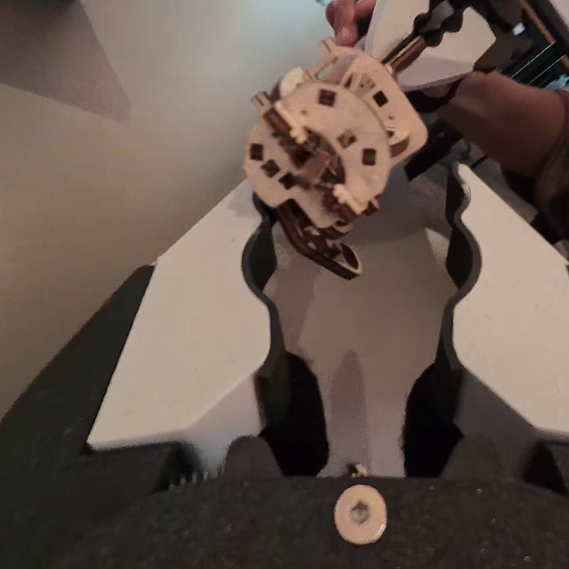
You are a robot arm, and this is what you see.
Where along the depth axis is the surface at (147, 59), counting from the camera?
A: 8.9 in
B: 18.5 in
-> A
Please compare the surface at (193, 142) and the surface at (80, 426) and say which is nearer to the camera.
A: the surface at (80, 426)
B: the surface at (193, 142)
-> A
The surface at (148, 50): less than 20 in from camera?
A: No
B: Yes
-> B
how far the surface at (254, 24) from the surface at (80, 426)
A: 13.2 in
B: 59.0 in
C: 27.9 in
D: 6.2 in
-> A
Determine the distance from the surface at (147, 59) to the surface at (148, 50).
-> 0.3 in
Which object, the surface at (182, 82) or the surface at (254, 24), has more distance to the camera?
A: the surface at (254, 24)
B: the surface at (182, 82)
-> A
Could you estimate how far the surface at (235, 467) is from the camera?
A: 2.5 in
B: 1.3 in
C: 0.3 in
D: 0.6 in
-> A
